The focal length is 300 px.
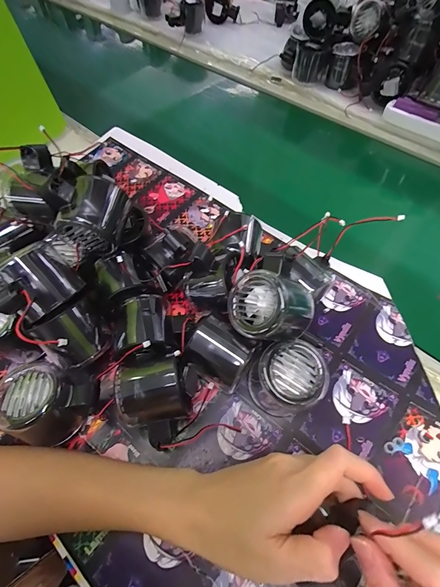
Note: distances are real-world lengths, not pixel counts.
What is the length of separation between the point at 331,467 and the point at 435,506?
13.2cm

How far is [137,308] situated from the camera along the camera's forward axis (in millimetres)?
281

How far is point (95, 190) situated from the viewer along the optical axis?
274 millimetres

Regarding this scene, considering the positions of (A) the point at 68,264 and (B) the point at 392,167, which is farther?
(B) the point at 392,167

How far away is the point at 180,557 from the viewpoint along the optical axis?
0.738 ft

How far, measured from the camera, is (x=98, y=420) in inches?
10.88

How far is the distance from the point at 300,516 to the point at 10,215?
39.5cm

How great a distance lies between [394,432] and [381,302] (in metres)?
0.132

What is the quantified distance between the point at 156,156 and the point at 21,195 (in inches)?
8.35

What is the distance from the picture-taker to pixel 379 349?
29.9 centimetres

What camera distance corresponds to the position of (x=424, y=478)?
0.789 ft

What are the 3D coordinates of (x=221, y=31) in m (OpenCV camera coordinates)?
(0.004, -0.612, 0.693)

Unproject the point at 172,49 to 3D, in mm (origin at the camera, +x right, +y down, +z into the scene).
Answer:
(-107, -551, 670)

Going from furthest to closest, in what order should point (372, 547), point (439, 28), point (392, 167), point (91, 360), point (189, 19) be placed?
point (189, 19) → point (392, 167) → point (439, 28) → point (91, 360) → point (372, 547)

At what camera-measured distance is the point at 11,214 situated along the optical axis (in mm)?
336

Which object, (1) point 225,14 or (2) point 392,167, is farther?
(1) point 225,14

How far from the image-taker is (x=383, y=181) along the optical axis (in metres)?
0.591

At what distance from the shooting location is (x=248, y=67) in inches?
23.48

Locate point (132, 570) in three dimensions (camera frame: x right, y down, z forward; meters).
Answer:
(-0.066, 0.207, 0.221)

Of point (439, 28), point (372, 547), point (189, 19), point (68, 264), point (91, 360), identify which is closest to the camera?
point (372, 547)

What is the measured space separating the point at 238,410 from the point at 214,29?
83.1 cm

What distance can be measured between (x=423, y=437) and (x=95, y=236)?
13.39 inches
